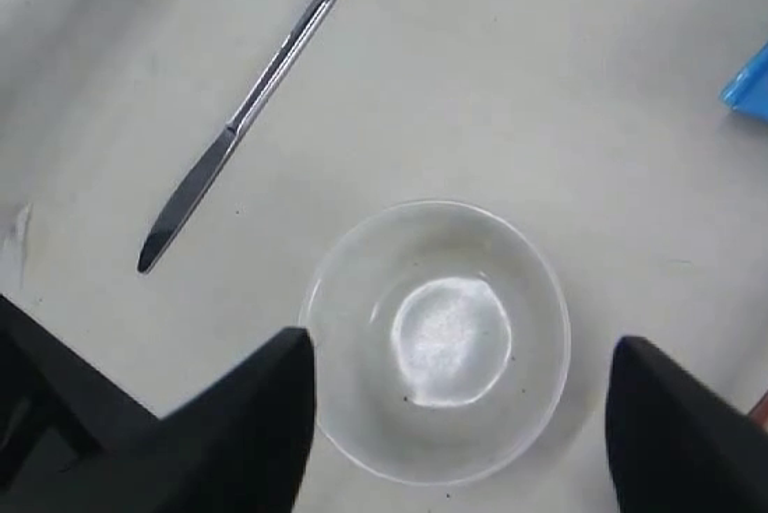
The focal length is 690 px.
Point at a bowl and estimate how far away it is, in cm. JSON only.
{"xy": [436, 312], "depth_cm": 35.8}
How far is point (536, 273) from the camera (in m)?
0.31
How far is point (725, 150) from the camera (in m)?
0.35
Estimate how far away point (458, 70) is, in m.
0.40
